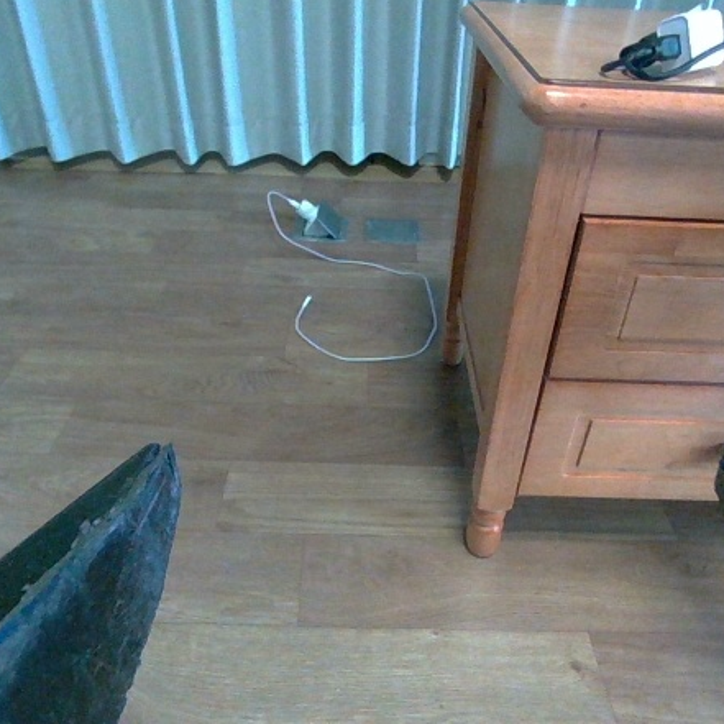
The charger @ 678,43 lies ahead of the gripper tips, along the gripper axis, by 39 cm.
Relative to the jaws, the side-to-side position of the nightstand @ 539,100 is 10 cm to the right.
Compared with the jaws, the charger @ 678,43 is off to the right.
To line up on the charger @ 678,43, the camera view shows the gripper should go up.
